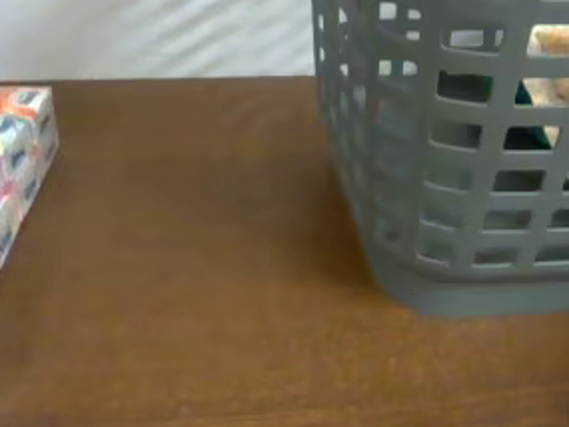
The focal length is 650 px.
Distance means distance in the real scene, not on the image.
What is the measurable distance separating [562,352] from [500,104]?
0.493 ft

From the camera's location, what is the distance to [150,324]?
34.7 cm

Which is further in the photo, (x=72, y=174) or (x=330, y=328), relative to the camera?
(x=72, y=174)

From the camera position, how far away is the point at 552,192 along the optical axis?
0.299 meters

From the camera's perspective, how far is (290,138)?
518 mm

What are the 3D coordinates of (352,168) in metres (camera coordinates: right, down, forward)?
(0.039, -0.026, 0.373)

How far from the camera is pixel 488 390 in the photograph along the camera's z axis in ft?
1.057

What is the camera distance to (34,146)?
0.426m

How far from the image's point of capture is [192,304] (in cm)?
36.1

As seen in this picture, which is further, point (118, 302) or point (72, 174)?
point (72, 174)

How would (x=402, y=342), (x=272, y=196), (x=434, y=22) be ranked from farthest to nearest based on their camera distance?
(x=272, y=196) → (x=402, y=342) → (x=434, y=22)

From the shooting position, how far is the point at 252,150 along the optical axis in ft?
1.644

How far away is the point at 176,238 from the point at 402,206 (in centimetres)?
15.4

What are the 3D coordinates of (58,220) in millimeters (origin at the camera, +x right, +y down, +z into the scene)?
(-147, 4, 418)

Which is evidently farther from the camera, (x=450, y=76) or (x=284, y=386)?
(x=284, y=386)

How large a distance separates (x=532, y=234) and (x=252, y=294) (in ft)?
0.495

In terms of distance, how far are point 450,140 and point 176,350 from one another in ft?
0.556

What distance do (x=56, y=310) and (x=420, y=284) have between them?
196 millimetres

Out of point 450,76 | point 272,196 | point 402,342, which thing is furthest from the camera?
point 272,196

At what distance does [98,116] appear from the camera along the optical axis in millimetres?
541

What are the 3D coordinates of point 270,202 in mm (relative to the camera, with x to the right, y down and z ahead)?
(-10, -8, 445)

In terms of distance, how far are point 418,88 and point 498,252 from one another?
0.112 m

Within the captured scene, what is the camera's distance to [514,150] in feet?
0.922
